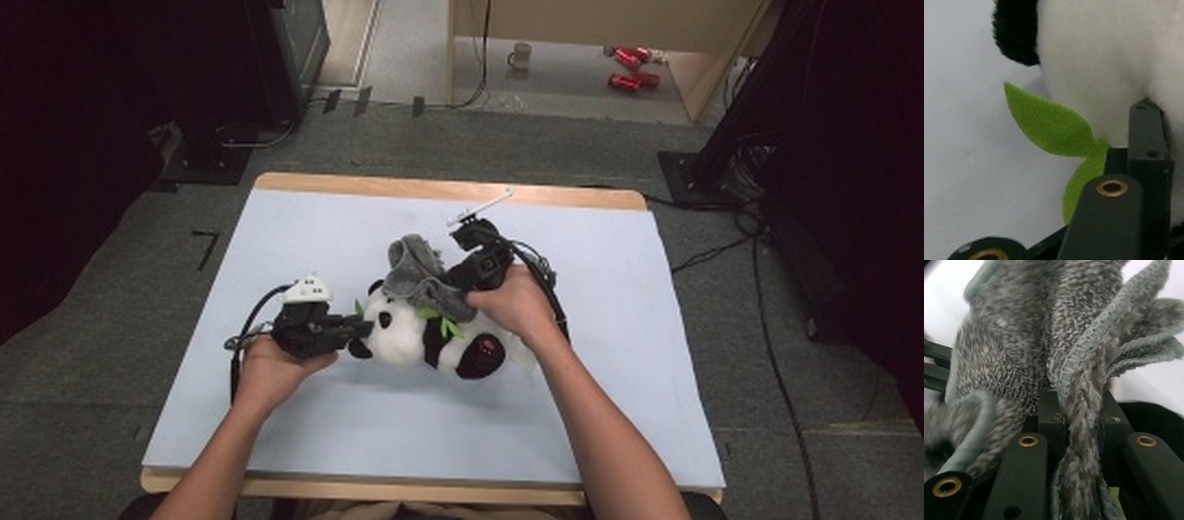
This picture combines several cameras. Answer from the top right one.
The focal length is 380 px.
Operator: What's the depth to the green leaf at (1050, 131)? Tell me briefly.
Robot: About 13.9 centimetres.
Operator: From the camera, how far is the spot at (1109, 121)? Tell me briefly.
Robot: Its depth is about 12.5 centimetres.
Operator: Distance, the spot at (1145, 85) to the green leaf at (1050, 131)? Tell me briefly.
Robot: Around 4.9 centimetres, point to point.
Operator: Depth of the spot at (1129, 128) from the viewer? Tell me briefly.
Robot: The depth is 8.5 centimetres.
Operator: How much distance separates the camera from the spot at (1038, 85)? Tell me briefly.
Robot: Maybe 18.8 centimetres.
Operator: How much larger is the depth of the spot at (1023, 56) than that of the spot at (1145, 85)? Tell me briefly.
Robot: 6.0 centimetres more distance.
